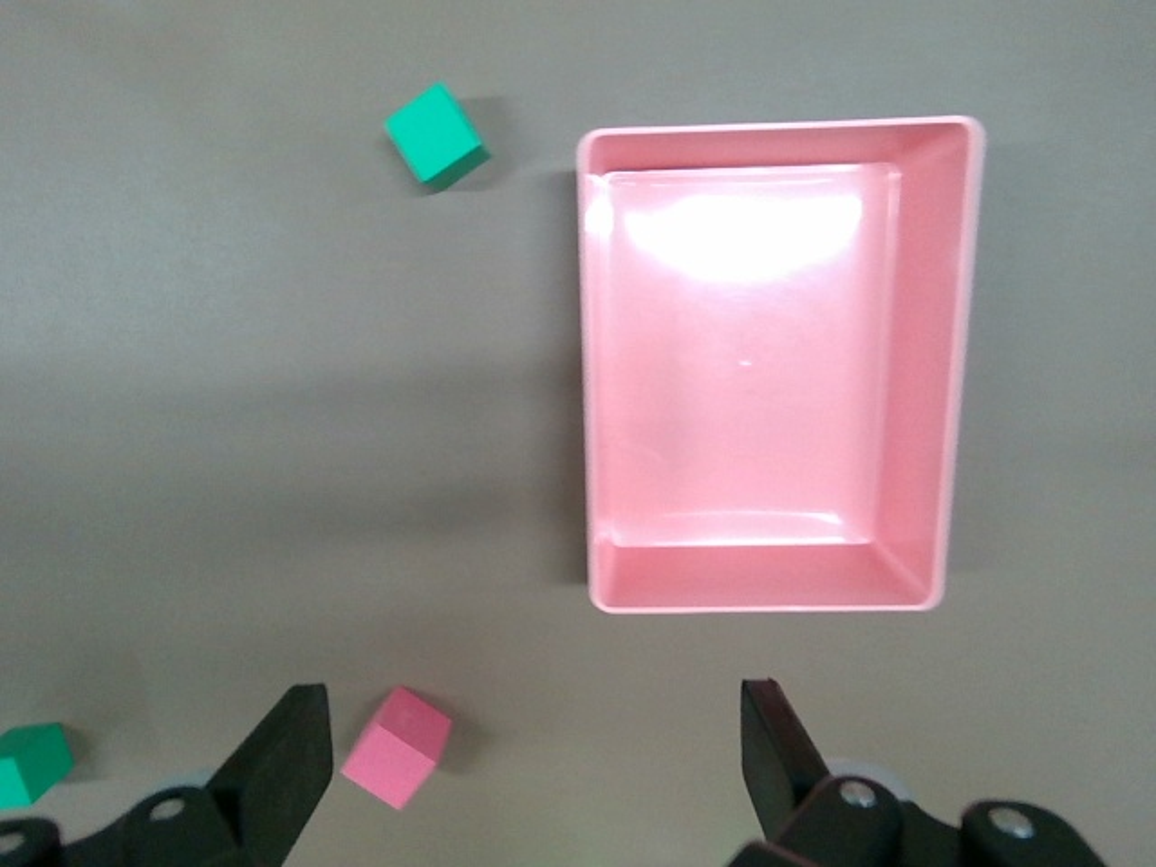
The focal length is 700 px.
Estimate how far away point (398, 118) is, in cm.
48.2
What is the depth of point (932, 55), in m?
0.495
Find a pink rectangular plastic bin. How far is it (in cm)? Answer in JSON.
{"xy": [777, 270], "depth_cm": 53.6}
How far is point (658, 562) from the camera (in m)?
0.565
